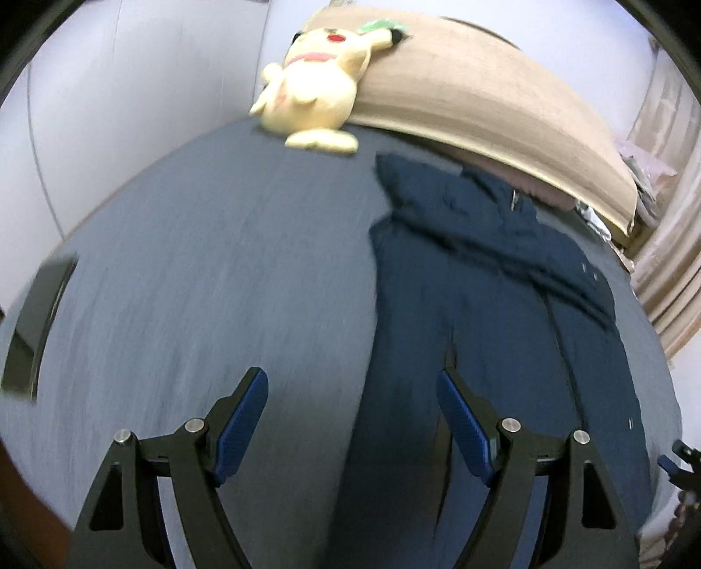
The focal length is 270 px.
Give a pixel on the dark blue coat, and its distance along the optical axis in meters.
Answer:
(482,285), 0.266 meters

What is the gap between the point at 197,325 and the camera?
176 mm

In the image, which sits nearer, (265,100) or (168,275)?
(168,275)

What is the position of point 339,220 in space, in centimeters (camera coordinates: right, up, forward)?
(-1.1, 8.9, 29.3)

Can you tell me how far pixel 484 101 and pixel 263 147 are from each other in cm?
52.9

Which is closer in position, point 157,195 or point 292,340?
point 292,340

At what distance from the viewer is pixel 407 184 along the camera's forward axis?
0.315 m

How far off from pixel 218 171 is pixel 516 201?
1.722ft

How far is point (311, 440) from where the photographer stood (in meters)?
0.148

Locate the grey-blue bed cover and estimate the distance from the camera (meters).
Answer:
[197,262], 0.211 meters

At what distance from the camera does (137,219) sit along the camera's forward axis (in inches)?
8.95

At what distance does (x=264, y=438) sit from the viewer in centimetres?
14.1

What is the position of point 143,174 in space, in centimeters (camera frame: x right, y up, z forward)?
(-31.9, 19.2, 28.8)

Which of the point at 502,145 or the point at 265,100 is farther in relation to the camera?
the point at 502,145

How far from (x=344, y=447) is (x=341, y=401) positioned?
0.032 meters

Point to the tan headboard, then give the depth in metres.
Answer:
[482,101], 0.460 metres

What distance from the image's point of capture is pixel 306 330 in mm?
196

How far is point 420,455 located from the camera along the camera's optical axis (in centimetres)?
14.2

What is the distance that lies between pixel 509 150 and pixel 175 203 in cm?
72.4

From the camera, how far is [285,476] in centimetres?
12.9

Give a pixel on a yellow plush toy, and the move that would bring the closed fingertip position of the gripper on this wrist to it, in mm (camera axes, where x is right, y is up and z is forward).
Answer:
(316,88), offset (-62, 425, 249)
